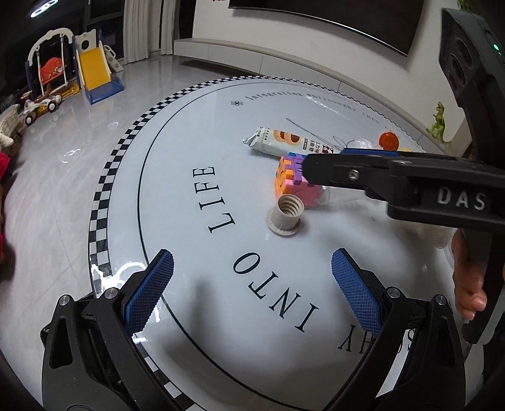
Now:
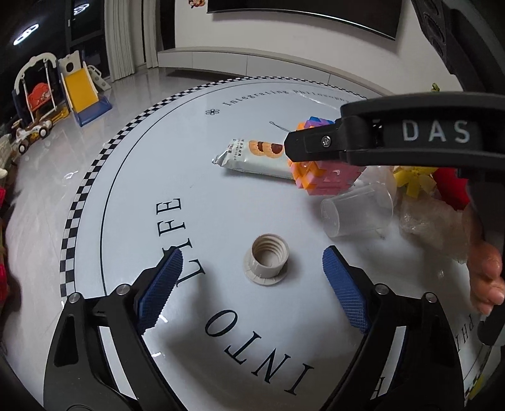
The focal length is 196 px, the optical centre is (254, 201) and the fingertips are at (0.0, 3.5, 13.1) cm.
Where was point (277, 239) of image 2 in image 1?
[294, 199]
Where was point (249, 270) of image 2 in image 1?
[271, 223]
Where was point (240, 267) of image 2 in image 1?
[264, 220]
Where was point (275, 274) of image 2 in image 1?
[291, 227]
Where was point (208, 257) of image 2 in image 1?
[238, 211]
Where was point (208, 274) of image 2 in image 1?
[237, 224]
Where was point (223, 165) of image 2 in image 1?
[251, 146]
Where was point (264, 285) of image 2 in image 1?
[282, 236]
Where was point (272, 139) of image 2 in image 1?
[290, 131]
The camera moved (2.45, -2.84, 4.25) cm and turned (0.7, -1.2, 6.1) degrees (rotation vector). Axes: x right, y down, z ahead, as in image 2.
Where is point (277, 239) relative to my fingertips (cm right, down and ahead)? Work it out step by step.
Same point in image 1: (294, 199)
Lens distortion: small
With the camera's turn undone = (294, 199) rotated by (-0.7, 1.2, -6.1) degrees = (298, 197)
Parallax in y = 197 − 239 = -42 px
Pixels from centre = 197 − 201 = -4 px
Depth = (focal length × move down − pixels from centre × move ahead) / parallax = (196 × (-2.84) − (-4) × 4.25) / (-42) = (-556.64 − (-17)) / (-42) = -539.64 / (-42) = 12.8 cm
Right of the camera = (x − centre x) × depth / focal length = (277 − 254) × 12.8 / 196 = 1.5 cm
Down from the camera = (y − centre y) × depth / focal length = (239 − 201) × 12.8 / 196 = 2.5 cm
Offset = (right, down, depth) − fingertips = (1.5, 2.5, 12.8) − (0.0, 3.5, 13.1) = (1.5, -1.0, -0.3) cm
Is that point where the fingertips would close? yes
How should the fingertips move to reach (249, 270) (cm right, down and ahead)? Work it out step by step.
Same point in image 1: (271, 223)
Lens distortion: small
With the camera's turn undone = (271, 223) rotated by (-0.7, 1.2, -6.1) degrees = (278, 223)
Parallax in y = 223 − 270 = -47 px
Pixels from centre = 223 − 201 = 22 px
Depth = (focal length × move down − pixels from centre × move ahead) / parallax = (196 × (-2.84) − 22 × 4.25) / (-47) = (-556.64 − 93.5) / (-47) = -650.14 / (-47) = 13.8 cm
Right of the camera ≈ -0.3 cm
Down from the camera ≈ 5.0 cm
Offset = (right, down, depth) − fingertips = (-0.3, 5.0, 13.8) − (0.0, 3.5, 13.1) = (-0.3, 1.5, 0.7) cm
Is that point where the fingertips would close? maybe
